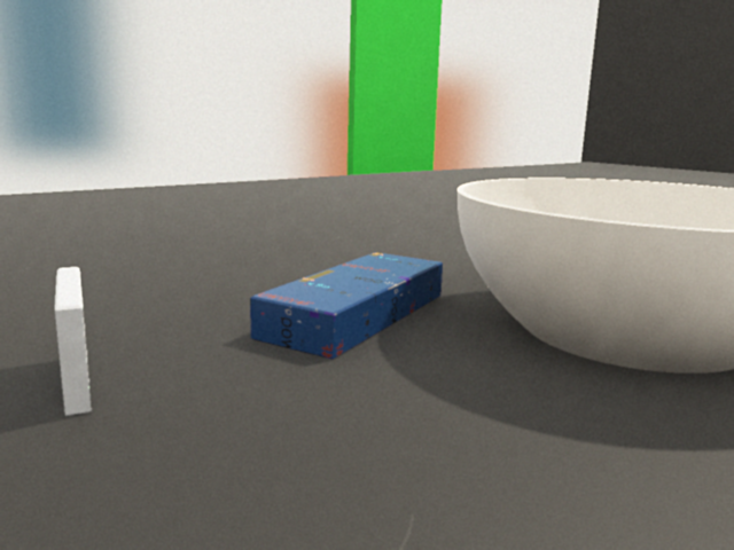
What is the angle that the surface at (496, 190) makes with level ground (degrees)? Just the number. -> 87
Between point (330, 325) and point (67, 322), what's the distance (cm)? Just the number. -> 9
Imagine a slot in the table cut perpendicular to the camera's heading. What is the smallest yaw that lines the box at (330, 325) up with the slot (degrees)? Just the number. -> 60
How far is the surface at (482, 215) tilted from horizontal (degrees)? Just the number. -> 87
